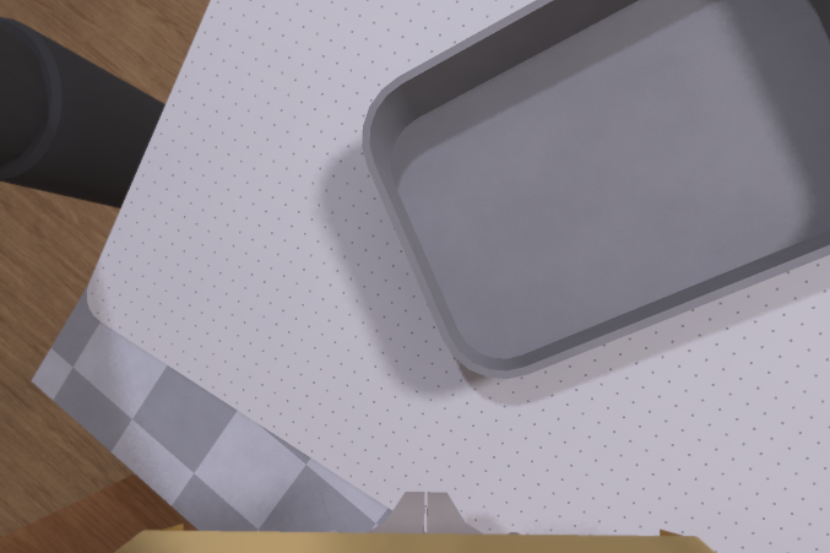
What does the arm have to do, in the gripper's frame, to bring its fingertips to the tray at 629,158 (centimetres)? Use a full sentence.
For the tool tip to get to the tray, move it 9.7 cm right, 13.1 cm up and 6.5 cm forward.
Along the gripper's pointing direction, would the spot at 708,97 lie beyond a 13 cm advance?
No.
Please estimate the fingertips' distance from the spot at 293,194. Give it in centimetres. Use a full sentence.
The straight-line distance between the gripper tips and the spot at 293,194 is 17.5 cm.
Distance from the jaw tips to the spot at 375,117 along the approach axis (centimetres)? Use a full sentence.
The along-axis distance from the fingertips to the spot at 375,117 works out to 5.5 cm.
